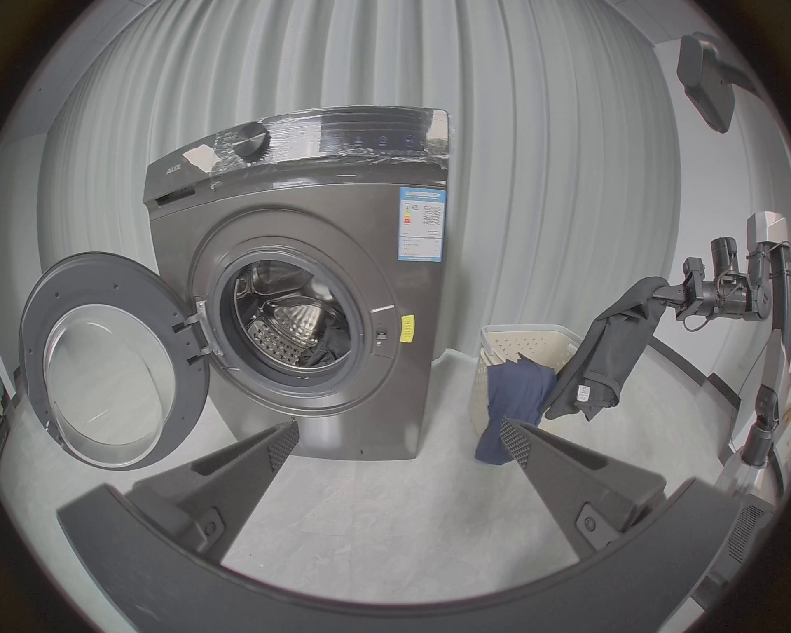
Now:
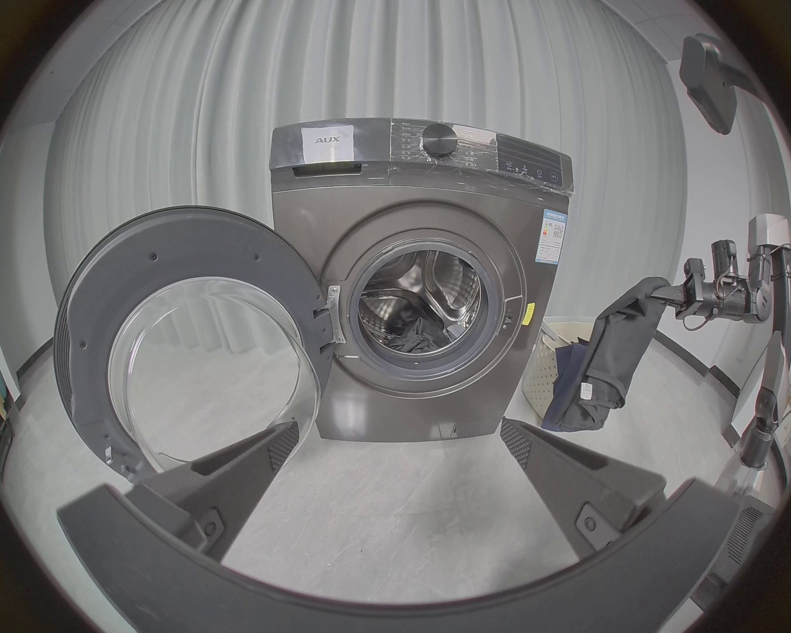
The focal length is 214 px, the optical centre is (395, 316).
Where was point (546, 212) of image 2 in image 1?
[405, 191]
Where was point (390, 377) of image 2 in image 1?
[271, 392]
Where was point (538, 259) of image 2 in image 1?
[402, 256]
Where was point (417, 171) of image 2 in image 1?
[237, 179]
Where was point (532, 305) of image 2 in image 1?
[409, 318]
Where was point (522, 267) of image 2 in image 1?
[381, 269]
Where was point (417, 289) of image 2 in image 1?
[329, 297]
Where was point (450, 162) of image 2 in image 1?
[263, 161]
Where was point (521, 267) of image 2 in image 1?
[380, 270]
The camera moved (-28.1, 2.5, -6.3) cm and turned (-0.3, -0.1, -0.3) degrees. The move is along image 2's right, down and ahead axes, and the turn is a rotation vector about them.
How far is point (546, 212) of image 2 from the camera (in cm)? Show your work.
In image 1: (405, 191)
Lens distortion: too large to triangulate
Depth by eye ~ 34.2 cm
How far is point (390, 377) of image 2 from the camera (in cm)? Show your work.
In image 1: (271, 392)
Lens distortion: too large to triangulate
Depth by eye ~ 51.3 cm
